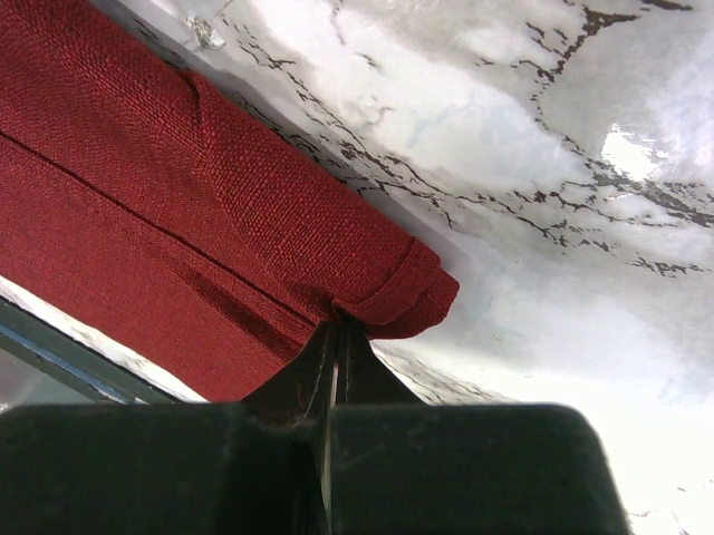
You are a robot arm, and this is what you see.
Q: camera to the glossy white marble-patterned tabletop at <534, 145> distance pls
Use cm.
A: Estimated at 8.7 cm.
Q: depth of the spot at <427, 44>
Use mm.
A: It's about 81 mm away.
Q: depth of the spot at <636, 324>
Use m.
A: Its depth is about 0.110 m.
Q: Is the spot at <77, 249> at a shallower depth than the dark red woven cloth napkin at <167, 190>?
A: No.
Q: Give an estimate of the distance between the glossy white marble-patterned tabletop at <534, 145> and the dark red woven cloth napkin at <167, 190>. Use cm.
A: Around 9.9 cm.
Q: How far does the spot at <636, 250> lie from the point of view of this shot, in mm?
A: Approximately 95 mm.
